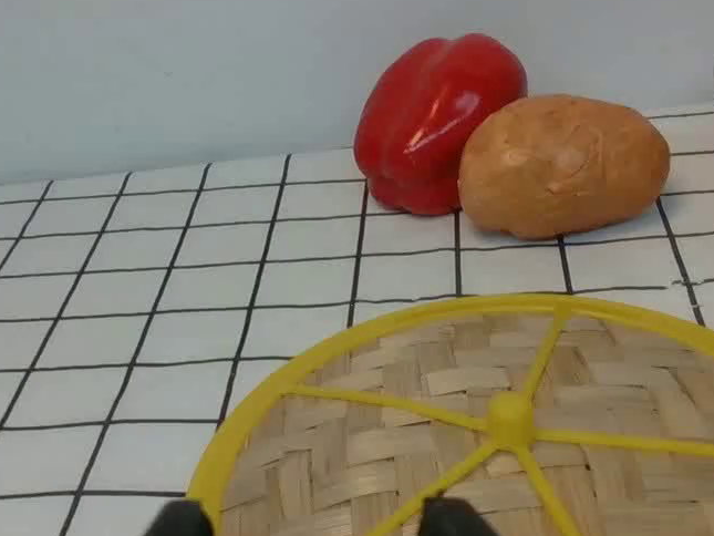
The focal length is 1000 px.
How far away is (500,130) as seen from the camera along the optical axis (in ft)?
1.48

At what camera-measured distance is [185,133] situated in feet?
1.92

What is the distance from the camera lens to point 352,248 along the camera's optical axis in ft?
1.57

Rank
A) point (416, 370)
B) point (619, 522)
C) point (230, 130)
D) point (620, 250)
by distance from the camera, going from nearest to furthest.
point (619, 522) → point (416, 370) → point (620, 250) → point (230, 130)

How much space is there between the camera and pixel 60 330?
452mm

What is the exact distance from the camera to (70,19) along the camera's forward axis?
0.55 metres

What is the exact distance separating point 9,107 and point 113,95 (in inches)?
2.48

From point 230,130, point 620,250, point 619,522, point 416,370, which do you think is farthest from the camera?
point 230,130

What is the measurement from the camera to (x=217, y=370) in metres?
0.41

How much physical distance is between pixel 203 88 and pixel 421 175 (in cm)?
15.8

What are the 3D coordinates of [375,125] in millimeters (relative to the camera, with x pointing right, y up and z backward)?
(9, 69, -495)

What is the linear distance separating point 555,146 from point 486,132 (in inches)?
1.29

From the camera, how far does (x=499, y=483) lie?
0.978 feet

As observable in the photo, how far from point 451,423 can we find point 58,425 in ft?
0.55

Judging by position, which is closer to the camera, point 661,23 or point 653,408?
point 653,408

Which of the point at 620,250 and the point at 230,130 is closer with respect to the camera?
the point at 620,250

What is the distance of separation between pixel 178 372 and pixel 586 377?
168mm

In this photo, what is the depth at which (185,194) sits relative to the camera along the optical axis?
55.1 centimetres

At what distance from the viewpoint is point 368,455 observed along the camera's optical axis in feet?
1.04

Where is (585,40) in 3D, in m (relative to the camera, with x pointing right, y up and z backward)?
(0.122, 0.122, -0.555)

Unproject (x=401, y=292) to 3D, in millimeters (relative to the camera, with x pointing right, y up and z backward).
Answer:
(20, -11, -444)

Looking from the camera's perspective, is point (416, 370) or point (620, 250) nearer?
point (416, 370)

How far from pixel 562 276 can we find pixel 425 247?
6.7 centimetres
